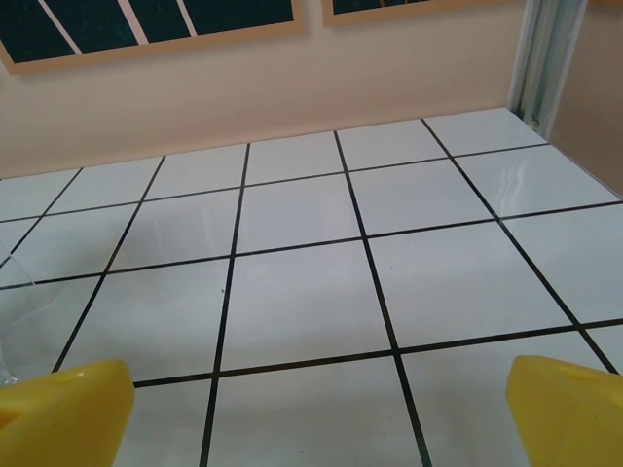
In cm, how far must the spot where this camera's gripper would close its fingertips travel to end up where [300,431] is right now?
10.6

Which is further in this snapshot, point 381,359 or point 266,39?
point 266,39

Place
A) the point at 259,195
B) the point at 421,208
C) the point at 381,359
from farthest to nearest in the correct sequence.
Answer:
the point at 259,195, the point at 421,208, the point at 381,359

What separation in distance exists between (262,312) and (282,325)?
0.059 ft

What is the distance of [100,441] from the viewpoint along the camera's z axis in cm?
8.1

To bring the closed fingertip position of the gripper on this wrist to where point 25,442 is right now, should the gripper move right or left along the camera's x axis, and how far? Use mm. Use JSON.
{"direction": "left", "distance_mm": 48}

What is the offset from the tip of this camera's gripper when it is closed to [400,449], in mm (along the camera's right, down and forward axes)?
(38, 60, 77)

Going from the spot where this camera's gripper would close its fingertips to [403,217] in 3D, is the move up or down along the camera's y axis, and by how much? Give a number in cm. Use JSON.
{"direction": "up", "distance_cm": 5.0}

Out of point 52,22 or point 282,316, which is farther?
point 52,22

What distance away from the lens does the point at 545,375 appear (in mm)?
79

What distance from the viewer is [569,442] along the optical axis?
0.072 m

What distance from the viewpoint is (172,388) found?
0.681 ft

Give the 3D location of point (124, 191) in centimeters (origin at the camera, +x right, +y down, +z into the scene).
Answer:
(-19.1, -4.7, 39.1)

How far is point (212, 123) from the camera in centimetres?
46.0

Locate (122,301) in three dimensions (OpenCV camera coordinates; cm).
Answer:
(-13.2, 4.4, 26.7)

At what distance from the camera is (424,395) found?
18.8 cm

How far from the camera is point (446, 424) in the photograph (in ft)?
0.577

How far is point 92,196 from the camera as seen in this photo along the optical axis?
392 mm

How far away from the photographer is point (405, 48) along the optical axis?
429mm

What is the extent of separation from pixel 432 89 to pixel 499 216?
23.5 cm

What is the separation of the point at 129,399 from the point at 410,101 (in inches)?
17.78

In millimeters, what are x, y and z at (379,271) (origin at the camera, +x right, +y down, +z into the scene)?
(45, 23, 258)

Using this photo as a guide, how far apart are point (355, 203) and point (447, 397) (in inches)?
6.90

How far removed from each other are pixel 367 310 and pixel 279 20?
1.084 ft

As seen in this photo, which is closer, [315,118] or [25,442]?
[25,442]

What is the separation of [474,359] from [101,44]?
1.508ft

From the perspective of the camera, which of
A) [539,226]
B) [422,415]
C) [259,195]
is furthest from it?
[259,195]
